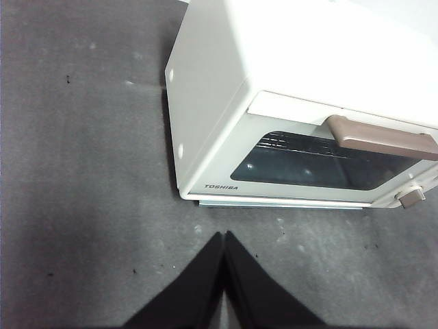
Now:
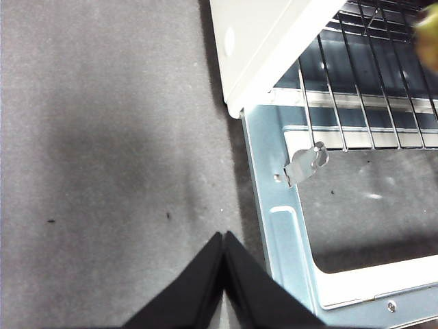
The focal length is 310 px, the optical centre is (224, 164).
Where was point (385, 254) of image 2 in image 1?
hidden
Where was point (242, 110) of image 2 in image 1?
[190, 195]
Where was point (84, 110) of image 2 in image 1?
[79, 195]
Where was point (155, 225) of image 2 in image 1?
[124, 278]
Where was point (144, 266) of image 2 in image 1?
[115, 308]
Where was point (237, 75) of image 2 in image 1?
[186, 173]
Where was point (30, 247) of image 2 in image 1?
[33, 292]
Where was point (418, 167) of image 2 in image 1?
[322, 238]
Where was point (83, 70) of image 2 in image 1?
[80, 168]
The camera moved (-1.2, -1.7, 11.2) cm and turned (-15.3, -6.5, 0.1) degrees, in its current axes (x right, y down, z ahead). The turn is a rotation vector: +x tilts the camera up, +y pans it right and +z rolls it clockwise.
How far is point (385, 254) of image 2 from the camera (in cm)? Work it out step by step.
Same point in image 1: hidden, so can't triangulate
Depth ~ 27.3 cm
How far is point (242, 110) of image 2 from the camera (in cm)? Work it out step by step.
Same point in image 1: (190, 195)
Lens distortion: small
Corrected for the turn = (190, 195) rotated by (15.3, 6.5, -0.1) degrees = (225, 112)
Shift in x = 225 - 242 = -17 px
Pixels from centre = 225 - 224 = 1 px
Depth = (focal length * move right - pixels from centre * move ahead) / shift = (310 * (-1.2) - 1 * 11.2) / (-17) = (-372 - 11.2) / (-17) = -383.2 / (-17) = 22.5 cm
